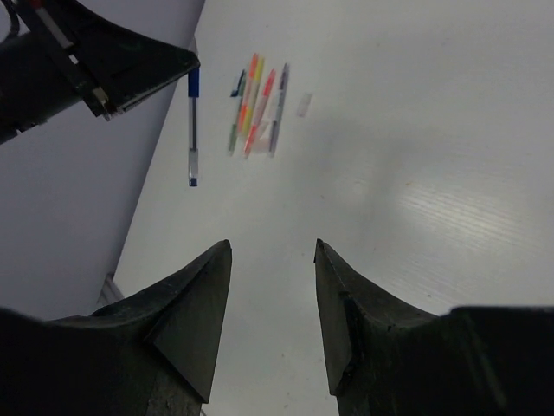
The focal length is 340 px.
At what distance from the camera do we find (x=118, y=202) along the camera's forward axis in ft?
2.525

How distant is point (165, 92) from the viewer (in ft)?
2.508

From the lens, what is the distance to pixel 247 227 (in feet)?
1.662

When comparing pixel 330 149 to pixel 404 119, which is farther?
pixel 330 149

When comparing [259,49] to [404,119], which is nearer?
[404,119]

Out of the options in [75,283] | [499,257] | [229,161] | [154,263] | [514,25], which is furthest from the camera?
[75,283]

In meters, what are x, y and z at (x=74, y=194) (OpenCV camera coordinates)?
(-0.437, -0.025, 0.705)

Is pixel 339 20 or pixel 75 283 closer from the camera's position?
pixel 339 20

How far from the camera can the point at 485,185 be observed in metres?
0.302

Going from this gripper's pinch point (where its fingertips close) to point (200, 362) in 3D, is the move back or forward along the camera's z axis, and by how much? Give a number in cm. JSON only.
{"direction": "back", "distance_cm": 5.3}

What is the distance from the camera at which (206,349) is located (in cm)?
10.3

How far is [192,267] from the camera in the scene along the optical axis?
108 millimetres

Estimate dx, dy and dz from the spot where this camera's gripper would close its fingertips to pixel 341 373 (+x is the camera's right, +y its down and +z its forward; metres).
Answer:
(0.018, 0.020, -0.072)

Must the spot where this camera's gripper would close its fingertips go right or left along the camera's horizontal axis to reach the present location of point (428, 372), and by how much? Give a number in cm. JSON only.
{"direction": "right", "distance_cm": 2.2}

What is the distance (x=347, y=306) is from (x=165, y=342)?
4.0 cm

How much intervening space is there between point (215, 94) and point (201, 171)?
0.489ft

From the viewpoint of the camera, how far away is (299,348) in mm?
404

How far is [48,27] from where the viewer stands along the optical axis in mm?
238

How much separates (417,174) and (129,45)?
11.41 inches

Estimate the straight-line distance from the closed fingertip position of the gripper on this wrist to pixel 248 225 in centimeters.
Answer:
36.0

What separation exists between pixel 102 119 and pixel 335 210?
1.828 feet

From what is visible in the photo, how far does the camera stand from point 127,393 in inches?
2.38

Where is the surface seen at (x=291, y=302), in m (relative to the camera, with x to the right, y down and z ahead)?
(0.009, 0.119, 0.425)

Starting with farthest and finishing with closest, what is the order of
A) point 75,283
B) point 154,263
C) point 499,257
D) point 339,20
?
1. point 75,283
2. point 154,263
3. point 339,20
4. point 499,257

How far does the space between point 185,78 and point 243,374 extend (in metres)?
0.594

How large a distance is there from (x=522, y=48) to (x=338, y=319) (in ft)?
1.126

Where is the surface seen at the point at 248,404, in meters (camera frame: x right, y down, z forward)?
(-0.046, 0.259, 0.441)
